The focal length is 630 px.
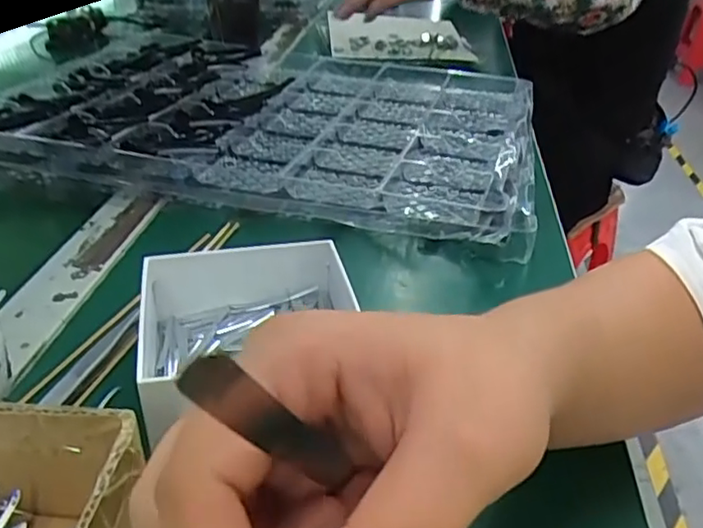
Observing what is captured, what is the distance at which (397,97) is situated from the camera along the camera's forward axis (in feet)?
2.05

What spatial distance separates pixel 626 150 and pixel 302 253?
2.882 ft

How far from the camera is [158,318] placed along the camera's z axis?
360mm

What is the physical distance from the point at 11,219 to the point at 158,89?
6.79 inches

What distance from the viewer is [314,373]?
14.6 cm

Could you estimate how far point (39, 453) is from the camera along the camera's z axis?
0.777ft

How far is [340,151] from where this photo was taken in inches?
20.28

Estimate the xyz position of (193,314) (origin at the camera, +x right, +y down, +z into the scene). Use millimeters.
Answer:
(-90, 29, 363)

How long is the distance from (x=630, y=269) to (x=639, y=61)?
79.4 cm

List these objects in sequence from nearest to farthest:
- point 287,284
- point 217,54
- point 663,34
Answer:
point 287,284, point 217,54, point 663,34

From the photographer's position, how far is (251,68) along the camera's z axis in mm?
654

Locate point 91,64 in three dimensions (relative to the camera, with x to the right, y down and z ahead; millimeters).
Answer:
(-257, -197, 635)

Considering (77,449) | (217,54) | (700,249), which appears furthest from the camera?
(217,54)

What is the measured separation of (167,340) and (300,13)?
0.77 meters

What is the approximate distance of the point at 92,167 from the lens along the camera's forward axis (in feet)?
1.55

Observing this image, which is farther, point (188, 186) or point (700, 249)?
point (188, 186)

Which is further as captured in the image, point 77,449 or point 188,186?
point 188,186

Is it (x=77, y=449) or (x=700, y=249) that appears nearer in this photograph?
(x=77, y=449)

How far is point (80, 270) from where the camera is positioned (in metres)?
0.40

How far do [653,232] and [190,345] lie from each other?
84.05 inches

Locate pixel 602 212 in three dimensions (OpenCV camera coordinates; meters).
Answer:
(0.462, -0.094, 1.154)

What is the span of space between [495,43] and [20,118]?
1.979 ft

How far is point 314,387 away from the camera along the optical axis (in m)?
0.15
